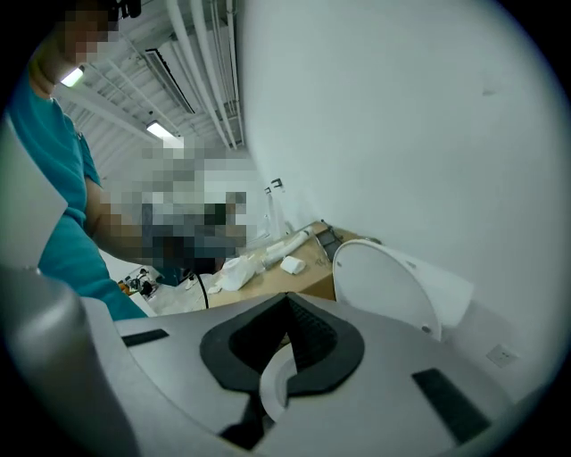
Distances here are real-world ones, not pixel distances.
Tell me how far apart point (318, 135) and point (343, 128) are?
199mm

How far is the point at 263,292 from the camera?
20.32 inches

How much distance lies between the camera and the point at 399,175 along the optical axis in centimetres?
31.5

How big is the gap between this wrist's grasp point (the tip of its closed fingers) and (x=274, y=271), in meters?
0.566

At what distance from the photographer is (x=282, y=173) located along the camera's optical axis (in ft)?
4.845

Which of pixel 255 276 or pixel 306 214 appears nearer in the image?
pixel 255 276

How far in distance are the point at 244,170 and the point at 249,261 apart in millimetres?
3512

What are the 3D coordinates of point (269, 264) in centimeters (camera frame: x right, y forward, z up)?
(-9.2, 70.7, -20.9)

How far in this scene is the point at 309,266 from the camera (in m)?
0.574

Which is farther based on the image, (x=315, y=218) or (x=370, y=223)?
(x=315, y=218)

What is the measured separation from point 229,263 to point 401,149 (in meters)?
0.828

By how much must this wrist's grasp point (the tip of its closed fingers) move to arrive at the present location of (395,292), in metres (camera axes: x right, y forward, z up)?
(0.234, 0.111, -0.085)

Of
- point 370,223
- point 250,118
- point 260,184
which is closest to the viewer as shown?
point 370,223

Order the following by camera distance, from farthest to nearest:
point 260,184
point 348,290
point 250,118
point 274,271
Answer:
point 260,184 > point 250,118 > point 274,271 > point 348,290

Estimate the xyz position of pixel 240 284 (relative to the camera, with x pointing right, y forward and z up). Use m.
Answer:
(-0.228, 0.610, -0.286)

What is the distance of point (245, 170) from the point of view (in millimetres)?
3561

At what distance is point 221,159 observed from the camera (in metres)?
3.453

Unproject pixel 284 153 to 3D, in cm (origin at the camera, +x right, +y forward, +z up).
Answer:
(-2.5, 114.3, 67.1)

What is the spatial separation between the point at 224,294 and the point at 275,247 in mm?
385

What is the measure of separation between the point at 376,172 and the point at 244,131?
3.250 meters

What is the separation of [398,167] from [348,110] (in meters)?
0.262

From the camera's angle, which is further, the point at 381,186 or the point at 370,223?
the point at 370,223

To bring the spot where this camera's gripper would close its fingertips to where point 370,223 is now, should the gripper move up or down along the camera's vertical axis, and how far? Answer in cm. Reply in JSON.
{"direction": "up", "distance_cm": 6.4}

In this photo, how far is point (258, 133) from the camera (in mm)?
1649

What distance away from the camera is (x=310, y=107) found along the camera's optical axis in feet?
1.721

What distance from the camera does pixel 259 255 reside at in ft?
2.432

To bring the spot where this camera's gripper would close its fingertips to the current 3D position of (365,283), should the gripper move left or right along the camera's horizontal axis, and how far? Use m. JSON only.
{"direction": "right", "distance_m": 0.215}
